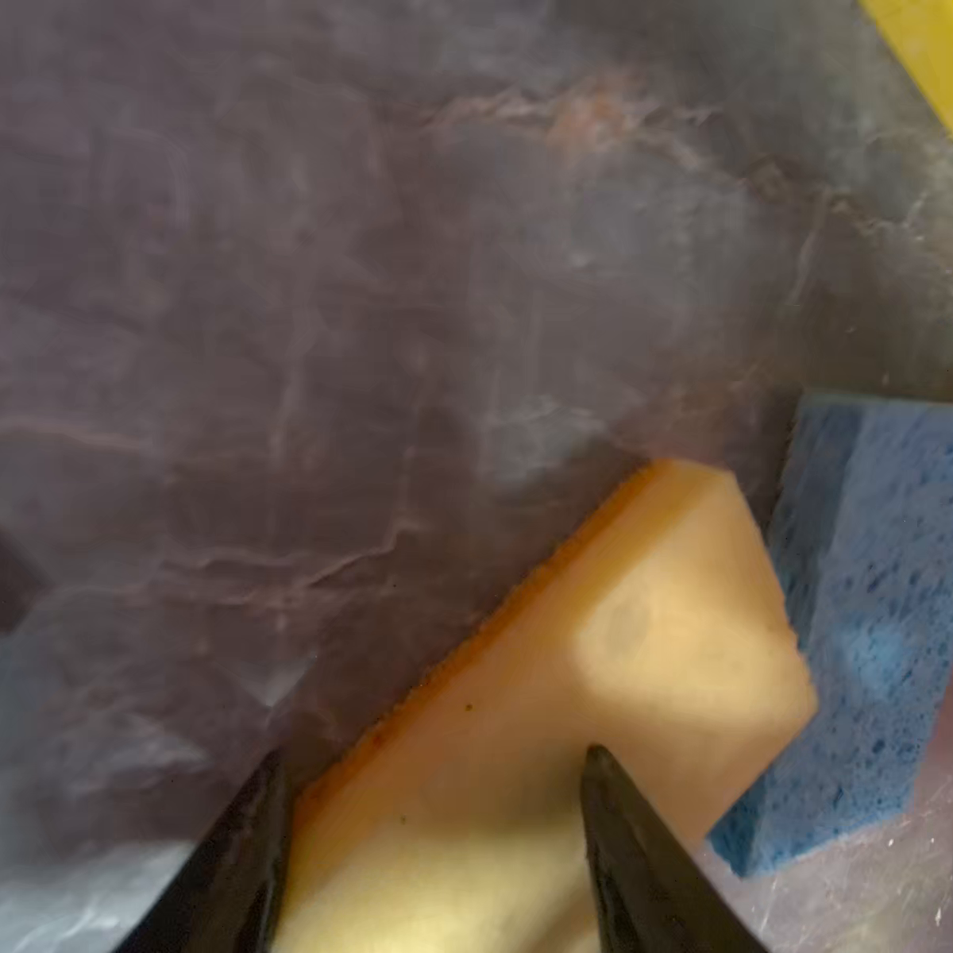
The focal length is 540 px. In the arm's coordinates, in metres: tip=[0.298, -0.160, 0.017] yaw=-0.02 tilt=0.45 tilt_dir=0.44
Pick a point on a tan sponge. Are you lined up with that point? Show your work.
Tan sponge: at (630, 643)
Spot straight below the gripper: (433, 783)
Offset right in the image ≈ 0.035 m
Offset up in the image ≈ 0.023 m
Image right, in the arm's axes = (cos(yaw), sin(yaw)) = (cos(-0.02), sin(-0.02)) = (1.000, -0.020)
Image up, in the arm's axes = (-sin(yaw), cos(yaw)) = (0.020, 1.000)
Move = offset right * image right + offset up * image up = 0.035 * (1.000, -0.020) + 0.023 * (0.020, 1.000) = (0.035, 0.022) m
Goal = tip + move = (0.298, -0.160) + (0.035, 0.022) = (0.333, -0.138) m
Length of the move = sqrt(0.035^2 + 0.022^2) = 0.041 m
Lined up (within 0.02 m)? 0.041 >= 0.02, so no
